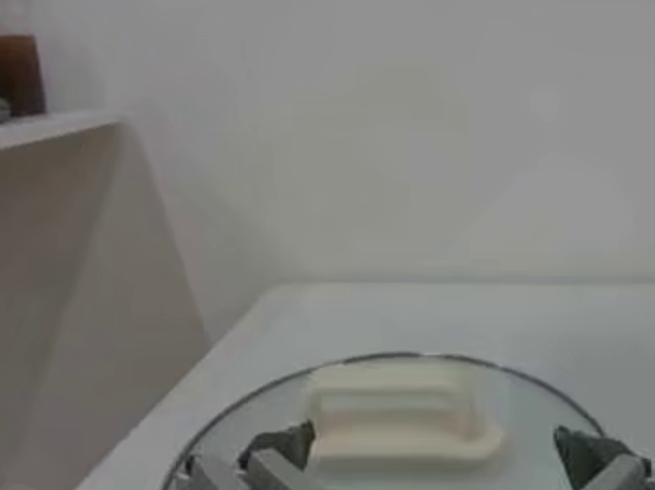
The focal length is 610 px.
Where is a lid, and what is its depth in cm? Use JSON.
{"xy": [457, 404], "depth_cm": 36.1}
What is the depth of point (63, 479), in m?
0.91
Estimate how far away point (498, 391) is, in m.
0.46
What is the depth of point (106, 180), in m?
0.71
